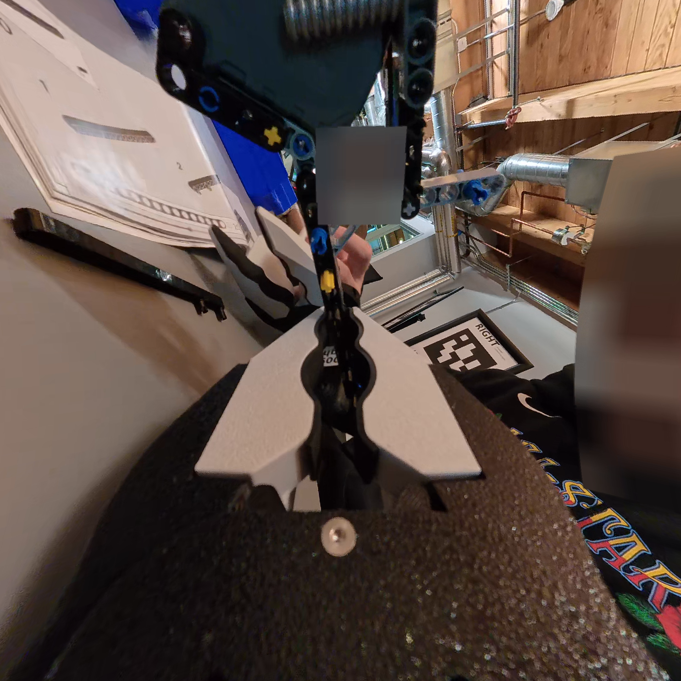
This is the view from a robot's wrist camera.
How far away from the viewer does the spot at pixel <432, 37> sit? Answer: About 3 inches
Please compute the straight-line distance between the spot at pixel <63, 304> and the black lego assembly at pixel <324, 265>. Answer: About 4 inches
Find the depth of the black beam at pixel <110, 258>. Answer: About 5 inches
